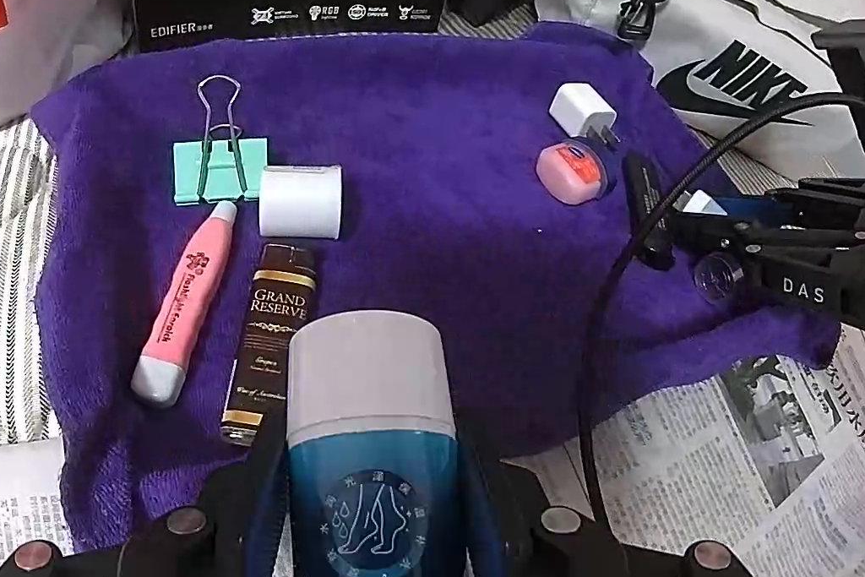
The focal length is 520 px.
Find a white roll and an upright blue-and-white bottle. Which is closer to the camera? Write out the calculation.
White roll: pixel (299, 203), depth ≈ 19.3 cm
Upright blue-and-white bottle: pixel (370, 422), depth ≈ 9.3 cm
Depths: 9.3 < 19.3
Answer: upright blue-and-white bottle
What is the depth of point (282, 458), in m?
0.10
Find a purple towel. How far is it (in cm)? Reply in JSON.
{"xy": [448, 109], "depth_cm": 27.8}
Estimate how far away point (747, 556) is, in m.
0.16
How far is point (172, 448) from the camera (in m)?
0.15
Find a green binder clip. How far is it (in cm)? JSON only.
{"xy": [209, 169], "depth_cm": 21.1}
